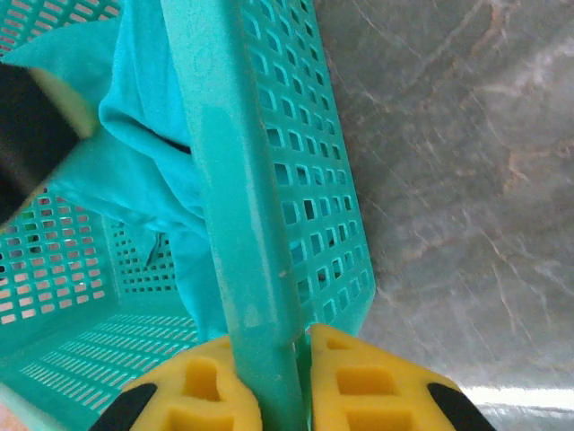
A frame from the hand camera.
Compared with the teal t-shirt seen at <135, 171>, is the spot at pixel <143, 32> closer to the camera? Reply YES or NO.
YES.
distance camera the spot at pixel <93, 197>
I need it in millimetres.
Approx. 216 mm.
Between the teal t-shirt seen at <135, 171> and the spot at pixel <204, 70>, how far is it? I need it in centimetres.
Approx. 13.9 cm.
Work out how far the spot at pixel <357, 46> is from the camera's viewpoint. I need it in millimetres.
Approx. 154 mm.
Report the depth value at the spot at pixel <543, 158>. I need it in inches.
Approx. 4.6 in.
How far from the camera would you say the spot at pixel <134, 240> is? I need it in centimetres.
Approx. 26.7 cm.
